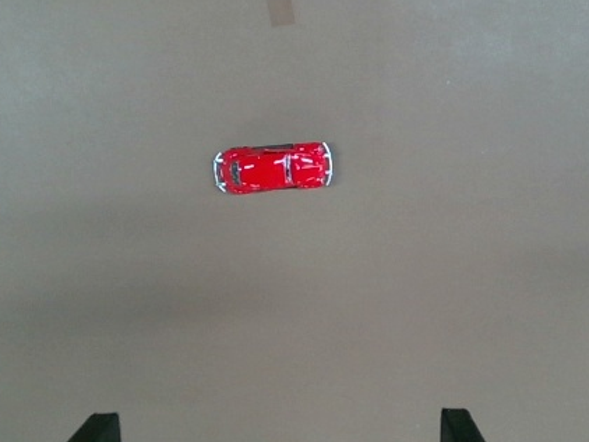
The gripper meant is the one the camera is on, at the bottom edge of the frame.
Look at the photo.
the glossy red car at pixel (291, 165) along-axis offset from fingertips ... 14.5 inches.
Up or down in image to aim the gripper at the glossy red car at pixel (291, 165) ... Up.
